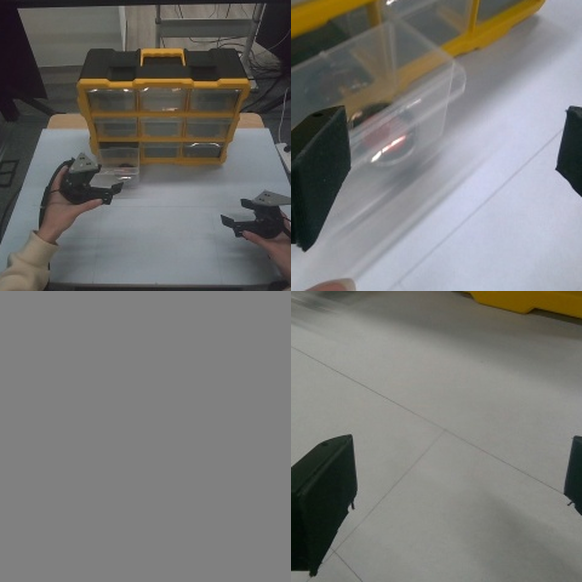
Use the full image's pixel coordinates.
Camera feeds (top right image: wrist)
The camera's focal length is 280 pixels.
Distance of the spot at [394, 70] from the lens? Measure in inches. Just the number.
9.7
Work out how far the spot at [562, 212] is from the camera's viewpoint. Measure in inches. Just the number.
9.2
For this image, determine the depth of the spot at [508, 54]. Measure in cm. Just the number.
34.6
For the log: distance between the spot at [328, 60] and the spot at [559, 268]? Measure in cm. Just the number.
23.2
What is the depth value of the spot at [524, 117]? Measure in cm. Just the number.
29.1
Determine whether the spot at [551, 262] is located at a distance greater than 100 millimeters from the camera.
Yep
